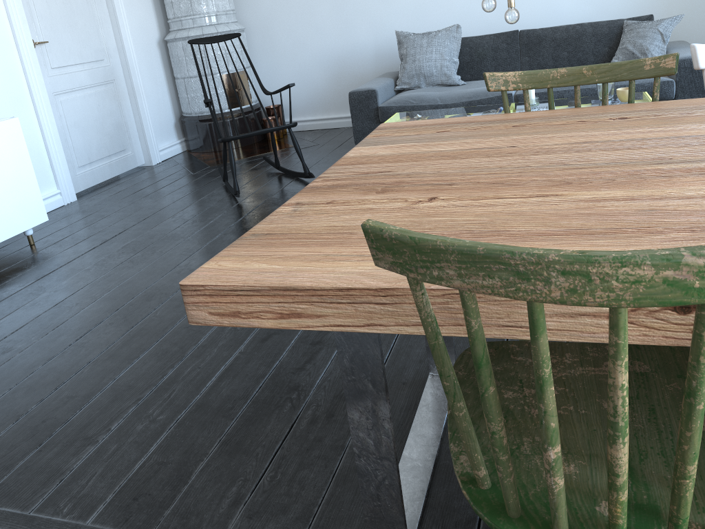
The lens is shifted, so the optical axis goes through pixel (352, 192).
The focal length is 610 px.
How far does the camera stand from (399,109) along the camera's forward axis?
4.31 metres

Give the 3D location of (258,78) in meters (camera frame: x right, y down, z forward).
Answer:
(-0.67, -0.80, 4.29)

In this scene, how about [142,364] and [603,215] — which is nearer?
[603,215]

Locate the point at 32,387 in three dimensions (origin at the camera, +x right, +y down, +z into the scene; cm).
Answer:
(-105, 64, 199)

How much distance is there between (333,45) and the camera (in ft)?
18.2

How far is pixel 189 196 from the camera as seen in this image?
408cm

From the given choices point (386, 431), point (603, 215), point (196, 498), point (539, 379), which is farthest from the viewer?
point (196, 498)

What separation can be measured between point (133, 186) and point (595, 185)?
418 centimetres

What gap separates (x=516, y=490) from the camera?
69cm

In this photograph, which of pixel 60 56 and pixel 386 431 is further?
pixel 60 56

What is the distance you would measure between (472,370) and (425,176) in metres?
0.36

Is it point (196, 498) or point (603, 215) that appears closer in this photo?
point (603, 215)

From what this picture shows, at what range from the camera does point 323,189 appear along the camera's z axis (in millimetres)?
1162

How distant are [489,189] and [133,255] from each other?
251cm

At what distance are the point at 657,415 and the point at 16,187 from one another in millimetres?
3396

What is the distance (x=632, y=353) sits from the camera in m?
0.97

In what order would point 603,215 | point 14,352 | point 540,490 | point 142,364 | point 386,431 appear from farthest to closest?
point 14,352 → point 142,364 → point 386,431 → point 603,215 → point 540,490

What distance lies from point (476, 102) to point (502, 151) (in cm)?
299

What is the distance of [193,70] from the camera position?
5.31 m

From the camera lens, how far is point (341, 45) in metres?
5.52

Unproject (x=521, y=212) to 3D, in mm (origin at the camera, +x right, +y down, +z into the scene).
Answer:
(247, 30, 887)

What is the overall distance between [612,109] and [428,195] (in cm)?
69

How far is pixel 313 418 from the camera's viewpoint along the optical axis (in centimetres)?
164
